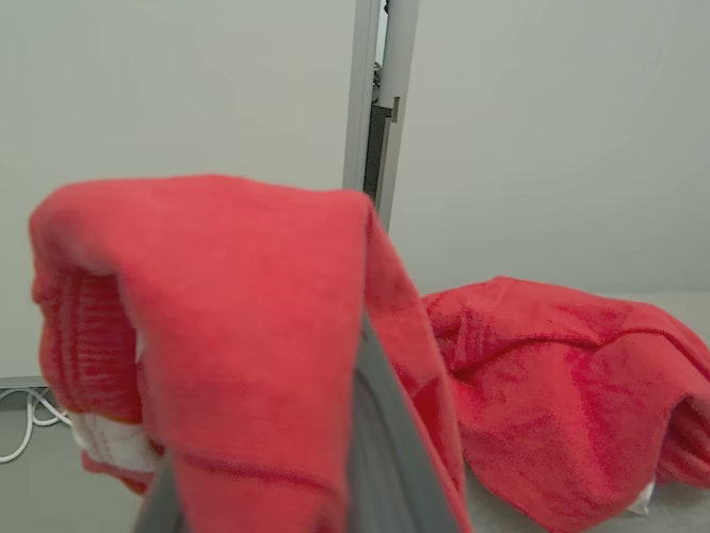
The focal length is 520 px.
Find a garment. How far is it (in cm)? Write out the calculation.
Pixel: (602, 408)
Edges: (570, 288), (626, 507)
Span in the image = √((626 − 570)² + (507 − 288)²) = 226 px
Physical span ≈ 11.7 cm
Distance from the camera = focal length × physical span / span in the image = 520 × 11.7 / 226 = 26.9 cm
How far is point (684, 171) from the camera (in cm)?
78.2
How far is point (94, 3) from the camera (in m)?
0.595
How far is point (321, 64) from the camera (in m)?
0.656
